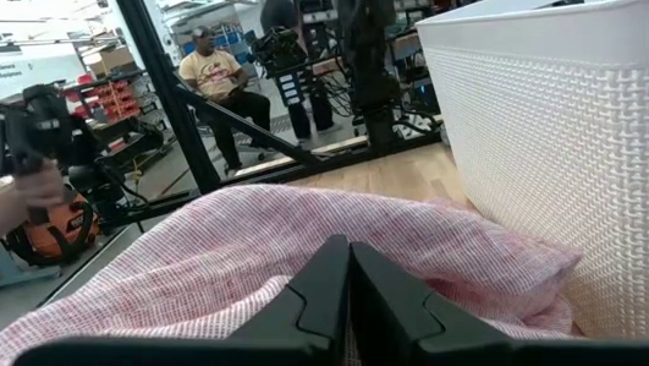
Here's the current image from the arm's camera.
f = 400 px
Distance from the fingertips to the bin at 577,138: 16.9 cm.
From the hand's current position, the pink garment at 224,253 is to the left.
The pink garment at 224,253 lies ahead of the gripper tips, along the gripper axis, by 1.5 cm.
